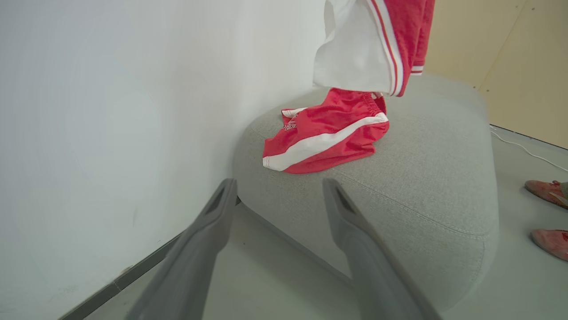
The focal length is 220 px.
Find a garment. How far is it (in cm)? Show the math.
Position in the image: (328, 134)
Edges: (315, 105), (334, 166)
Size in pixels = √((334 - 315)² + (166 - 105)²) = 64 px
Actual size ≈ 12.9 cm
Distance from the camera = focal length × actual size / size in pixels = 220 × 12.9 / 64 = 44.3 cm
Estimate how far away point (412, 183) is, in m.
0.375
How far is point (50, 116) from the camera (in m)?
0.280
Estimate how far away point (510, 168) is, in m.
1.255
